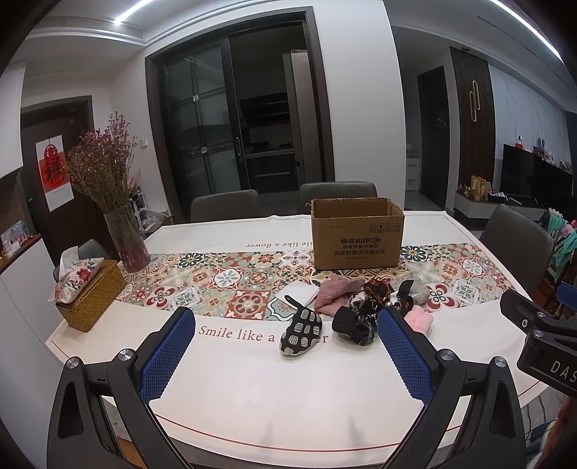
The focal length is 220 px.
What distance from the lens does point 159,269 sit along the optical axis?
68.6cm

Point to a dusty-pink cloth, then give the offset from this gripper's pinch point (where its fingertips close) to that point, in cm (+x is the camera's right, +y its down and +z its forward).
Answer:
(335, 292), offset (10.6, 6.5, 32.3)

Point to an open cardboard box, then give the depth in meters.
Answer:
(357,233), 0.513 meters

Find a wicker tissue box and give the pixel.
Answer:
[90, 296]

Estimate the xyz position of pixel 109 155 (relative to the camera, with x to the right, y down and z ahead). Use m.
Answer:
(-0.593, -0.301, 0.521)

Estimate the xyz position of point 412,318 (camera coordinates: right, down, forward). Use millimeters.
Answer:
(228, 131, 338)

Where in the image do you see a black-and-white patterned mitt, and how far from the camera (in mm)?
[301,330], 364 mm

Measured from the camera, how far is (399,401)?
0.25 meters

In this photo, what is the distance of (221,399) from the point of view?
0.969 feet

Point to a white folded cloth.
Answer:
(299, 292)

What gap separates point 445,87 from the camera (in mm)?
1758

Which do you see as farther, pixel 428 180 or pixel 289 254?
pixel 428 180

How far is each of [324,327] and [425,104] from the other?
12.608ft

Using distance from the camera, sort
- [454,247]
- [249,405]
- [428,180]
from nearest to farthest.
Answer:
[249,405]
[454,247]
[428,180]

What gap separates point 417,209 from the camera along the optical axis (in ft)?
8.83

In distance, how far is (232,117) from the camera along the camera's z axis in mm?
1570

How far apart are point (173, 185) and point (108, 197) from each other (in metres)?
1.50

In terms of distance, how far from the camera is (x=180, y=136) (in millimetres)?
1707

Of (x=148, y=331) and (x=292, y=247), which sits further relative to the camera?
(x=292, y=247)

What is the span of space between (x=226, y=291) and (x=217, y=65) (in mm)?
1863

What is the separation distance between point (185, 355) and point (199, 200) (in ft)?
2.74

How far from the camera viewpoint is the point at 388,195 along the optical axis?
163.4 cm
